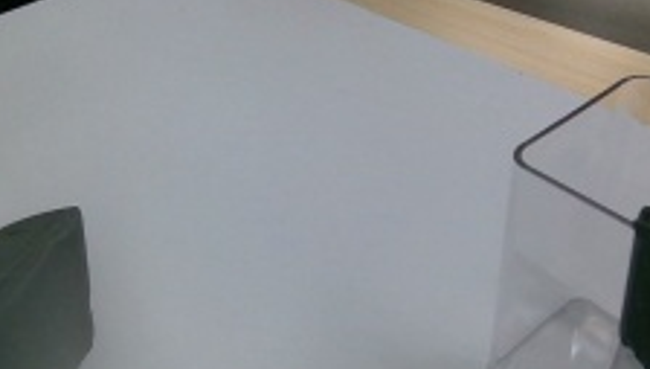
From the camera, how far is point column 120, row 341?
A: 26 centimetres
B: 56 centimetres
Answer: A
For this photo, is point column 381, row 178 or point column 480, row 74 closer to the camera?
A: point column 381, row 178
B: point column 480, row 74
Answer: A
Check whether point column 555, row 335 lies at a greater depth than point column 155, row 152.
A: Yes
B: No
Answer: B
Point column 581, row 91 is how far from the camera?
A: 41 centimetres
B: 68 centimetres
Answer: A
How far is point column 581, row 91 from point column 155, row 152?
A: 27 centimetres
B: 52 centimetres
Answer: A
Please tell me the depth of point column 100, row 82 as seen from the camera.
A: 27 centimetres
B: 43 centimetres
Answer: B
